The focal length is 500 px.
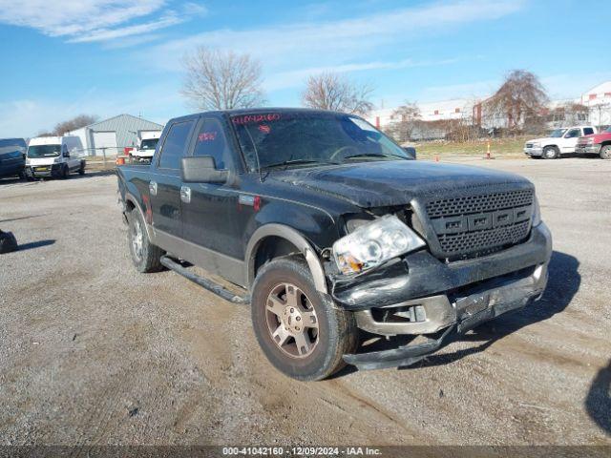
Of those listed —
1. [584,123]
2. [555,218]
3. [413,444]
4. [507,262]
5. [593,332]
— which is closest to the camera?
[413,444]

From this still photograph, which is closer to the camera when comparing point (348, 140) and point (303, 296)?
point (303, 296)

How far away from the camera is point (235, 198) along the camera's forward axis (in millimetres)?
3943

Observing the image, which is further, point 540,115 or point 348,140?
point 540,115

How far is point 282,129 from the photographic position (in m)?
4.36

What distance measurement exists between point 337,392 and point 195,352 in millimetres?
1311

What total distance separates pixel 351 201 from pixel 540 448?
1.67m

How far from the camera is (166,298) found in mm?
5348

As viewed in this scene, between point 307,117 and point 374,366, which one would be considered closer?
point 374,366

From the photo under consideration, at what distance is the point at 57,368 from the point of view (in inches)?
149

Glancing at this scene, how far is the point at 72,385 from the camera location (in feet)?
11.5

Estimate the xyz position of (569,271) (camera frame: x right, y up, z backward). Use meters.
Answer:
(2.96, -0.48, -5.63)

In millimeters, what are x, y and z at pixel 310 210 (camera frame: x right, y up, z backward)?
(33, 118, -3174)

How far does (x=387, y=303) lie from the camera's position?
2840mm

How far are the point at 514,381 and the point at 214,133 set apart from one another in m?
3.13

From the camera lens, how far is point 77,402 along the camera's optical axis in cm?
329

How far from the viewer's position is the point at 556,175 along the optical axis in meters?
16.9

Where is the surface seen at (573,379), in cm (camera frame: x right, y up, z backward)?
(177, -99, -331)

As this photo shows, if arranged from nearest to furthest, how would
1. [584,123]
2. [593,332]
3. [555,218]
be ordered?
1. [593,332]
2. [555,218]
3. [584,123]

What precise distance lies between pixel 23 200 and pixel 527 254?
56.5ft

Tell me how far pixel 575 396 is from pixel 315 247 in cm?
185

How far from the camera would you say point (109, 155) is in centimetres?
6272

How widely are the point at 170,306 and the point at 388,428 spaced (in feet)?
9.49
